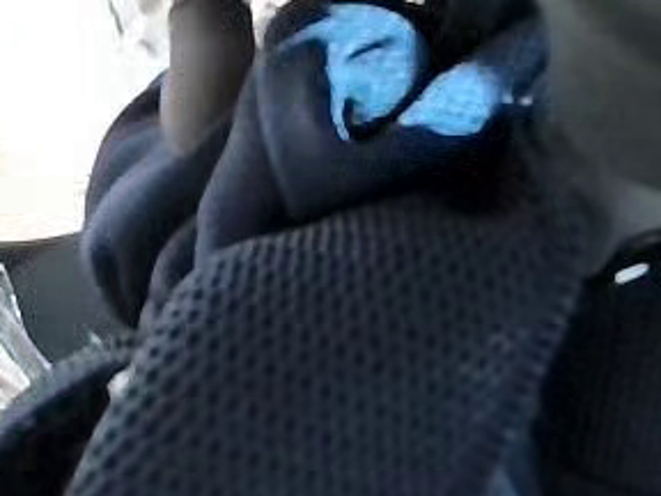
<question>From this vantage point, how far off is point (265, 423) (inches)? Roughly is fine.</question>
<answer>3 in</answer>
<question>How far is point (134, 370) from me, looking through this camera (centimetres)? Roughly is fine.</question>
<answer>8 cm</answer>
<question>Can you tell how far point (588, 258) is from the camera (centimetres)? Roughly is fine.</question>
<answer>8 cm</answer>
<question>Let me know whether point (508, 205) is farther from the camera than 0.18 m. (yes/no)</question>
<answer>no</answer>
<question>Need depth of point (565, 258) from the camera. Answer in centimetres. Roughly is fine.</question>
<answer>7 cm</answer>
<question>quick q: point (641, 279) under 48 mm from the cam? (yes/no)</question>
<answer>no</answer>
